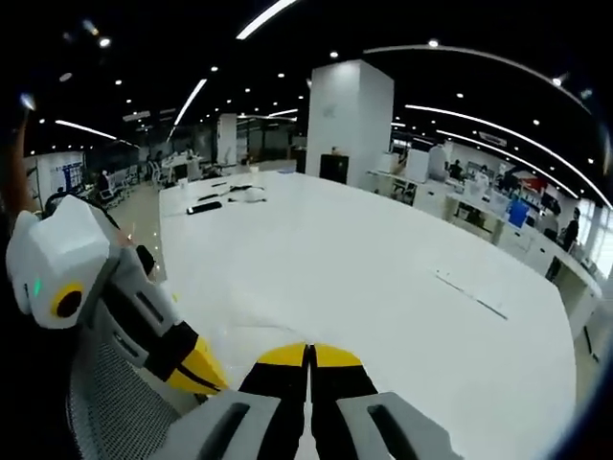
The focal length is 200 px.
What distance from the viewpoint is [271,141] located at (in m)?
5.292

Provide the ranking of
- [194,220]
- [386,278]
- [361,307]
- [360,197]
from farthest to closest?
[360,197], [194,220], [386,278], [361,307]

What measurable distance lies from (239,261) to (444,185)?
285.5 centimetres

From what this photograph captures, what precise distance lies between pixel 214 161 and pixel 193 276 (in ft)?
19.810

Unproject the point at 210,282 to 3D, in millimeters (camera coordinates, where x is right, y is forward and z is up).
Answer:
(-215, 407, -82)

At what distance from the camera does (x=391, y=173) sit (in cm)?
234.0

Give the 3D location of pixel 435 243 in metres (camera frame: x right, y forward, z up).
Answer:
(0.492, 0.667, 0.006)

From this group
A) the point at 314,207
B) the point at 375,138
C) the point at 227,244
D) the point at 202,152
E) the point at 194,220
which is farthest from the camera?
the point at 202,152

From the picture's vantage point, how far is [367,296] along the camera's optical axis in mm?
408

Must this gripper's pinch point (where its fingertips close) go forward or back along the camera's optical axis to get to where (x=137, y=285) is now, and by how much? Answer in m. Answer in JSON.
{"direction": "back", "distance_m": 0.027}

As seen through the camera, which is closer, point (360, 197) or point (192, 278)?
point (192, 278)

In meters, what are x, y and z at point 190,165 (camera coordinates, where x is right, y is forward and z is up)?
(-2.751, 3.906, 1.883)

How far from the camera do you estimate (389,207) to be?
1.014 meters

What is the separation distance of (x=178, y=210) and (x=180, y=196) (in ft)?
0.893

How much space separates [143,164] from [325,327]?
21.149 feet

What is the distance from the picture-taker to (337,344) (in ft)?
0.987

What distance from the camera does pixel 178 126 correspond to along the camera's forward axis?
13.726ft

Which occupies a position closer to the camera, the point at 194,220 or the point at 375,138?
the point at 194,220

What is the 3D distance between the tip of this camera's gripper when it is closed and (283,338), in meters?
0.209

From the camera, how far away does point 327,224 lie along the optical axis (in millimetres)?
732

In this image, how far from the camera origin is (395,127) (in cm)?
482.7

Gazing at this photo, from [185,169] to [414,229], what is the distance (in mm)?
4848

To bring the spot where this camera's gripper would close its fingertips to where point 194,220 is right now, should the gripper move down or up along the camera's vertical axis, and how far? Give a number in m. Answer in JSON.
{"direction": "up", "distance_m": 0.151}

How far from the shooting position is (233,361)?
0.253 meters

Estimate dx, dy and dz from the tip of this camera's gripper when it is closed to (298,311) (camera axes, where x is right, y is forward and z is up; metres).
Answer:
(-0.028, 0.233, -0.068)

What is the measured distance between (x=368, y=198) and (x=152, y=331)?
116.1cm

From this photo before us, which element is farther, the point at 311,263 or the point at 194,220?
the point at 194,220
